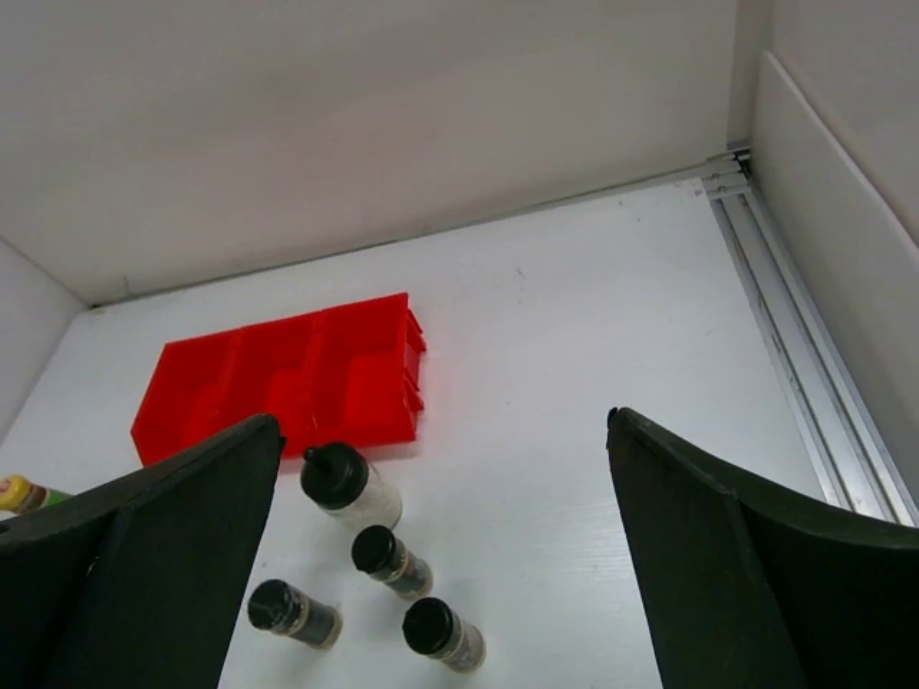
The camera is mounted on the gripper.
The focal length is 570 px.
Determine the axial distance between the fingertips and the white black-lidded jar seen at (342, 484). About 6 inches, forward only.
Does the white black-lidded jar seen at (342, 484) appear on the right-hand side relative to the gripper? no
